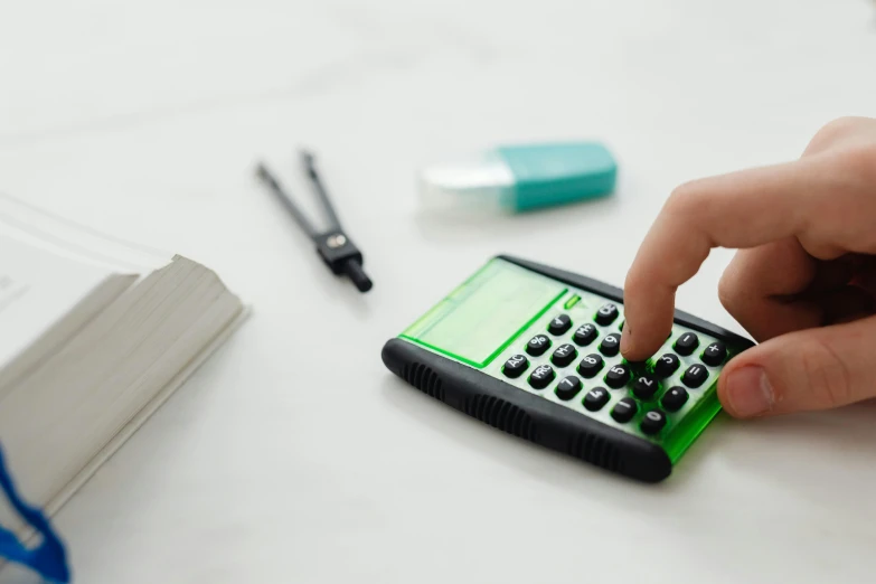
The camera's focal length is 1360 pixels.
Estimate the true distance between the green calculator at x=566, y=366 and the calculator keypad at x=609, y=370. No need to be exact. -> Just about 12 millimetres.
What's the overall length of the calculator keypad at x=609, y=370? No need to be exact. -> I'd say 58 millimetres.
